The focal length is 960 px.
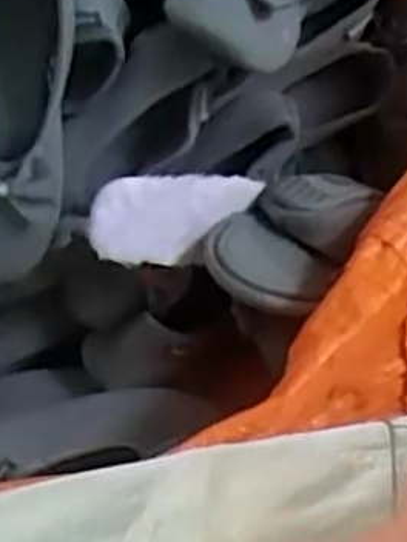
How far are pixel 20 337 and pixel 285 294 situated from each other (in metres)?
0.22

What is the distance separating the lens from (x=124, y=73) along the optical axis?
74.1cm

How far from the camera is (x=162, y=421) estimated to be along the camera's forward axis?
2.472 feet

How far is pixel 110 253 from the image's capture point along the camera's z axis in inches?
27.46

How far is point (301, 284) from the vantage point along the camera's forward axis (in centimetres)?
74.8

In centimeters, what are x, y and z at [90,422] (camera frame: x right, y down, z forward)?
(-8.8, 11.8, 73.4)

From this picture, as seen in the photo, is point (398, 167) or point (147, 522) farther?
point (398, 167)

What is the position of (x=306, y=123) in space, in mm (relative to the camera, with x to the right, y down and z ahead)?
(96, -137, 918)

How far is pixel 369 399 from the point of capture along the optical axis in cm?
75.7

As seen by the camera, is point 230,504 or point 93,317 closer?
point 230,504

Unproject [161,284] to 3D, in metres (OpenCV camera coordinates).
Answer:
(-0.035, 0.011, 0.797)

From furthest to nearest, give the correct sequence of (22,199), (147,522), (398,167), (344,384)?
(398,167), (344,384), (22,199), (147,522)

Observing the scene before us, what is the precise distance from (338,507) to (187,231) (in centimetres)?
39.4

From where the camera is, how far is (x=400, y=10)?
3.227ft

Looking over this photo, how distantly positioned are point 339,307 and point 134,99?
220 millimetres

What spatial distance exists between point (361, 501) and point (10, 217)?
346mm

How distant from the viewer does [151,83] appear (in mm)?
724

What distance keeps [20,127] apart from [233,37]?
0.536ft

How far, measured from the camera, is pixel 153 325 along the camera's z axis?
76.2 centimetres

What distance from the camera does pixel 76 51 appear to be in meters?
0.71

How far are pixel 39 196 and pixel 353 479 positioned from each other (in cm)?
33.3

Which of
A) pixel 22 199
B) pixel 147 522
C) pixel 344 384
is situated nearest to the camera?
pixel 147 522

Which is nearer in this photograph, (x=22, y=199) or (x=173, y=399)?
(x=22, y=199)
